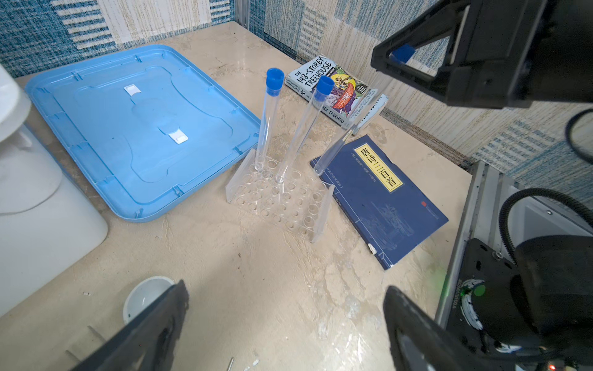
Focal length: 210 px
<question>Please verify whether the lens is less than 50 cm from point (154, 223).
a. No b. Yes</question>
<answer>b.</answer>
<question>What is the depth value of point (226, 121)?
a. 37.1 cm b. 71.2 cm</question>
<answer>a.</answer>
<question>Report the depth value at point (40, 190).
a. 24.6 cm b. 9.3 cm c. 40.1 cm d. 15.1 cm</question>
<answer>d.</answer>
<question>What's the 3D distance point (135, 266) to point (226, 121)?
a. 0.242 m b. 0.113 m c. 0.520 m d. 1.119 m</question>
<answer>a.</answer>
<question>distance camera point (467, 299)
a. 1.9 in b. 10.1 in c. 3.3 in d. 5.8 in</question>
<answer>b.</answer>
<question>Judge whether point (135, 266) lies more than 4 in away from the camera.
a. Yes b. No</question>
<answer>a.</answer>
